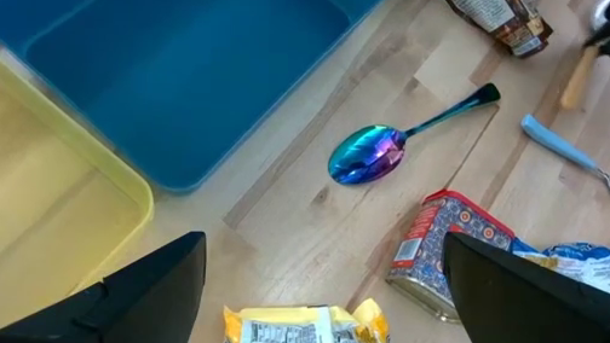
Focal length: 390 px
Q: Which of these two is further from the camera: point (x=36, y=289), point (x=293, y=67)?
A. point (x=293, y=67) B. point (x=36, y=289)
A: A. point (x=293, y=67)
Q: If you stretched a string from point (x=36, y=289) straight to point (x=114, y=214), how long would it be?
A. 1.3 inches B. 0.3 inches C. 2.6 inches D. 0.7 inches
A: C. 2.6 inches
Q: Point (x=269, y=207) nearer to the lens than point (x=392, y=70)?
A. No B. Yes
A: B. Yes
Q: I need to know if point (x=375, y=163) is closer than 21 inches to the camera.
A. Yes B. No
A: A. Yes
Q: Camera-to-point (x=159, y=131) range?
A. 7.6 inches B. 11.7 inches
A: B. 11.7 inches
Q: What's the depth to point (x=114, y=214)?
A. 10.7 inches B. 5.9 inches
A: A. 10.7 inches
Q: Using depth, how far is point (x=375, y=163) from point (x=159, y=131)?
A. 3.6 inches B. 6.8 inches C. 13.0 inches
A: B. 6.8 inches
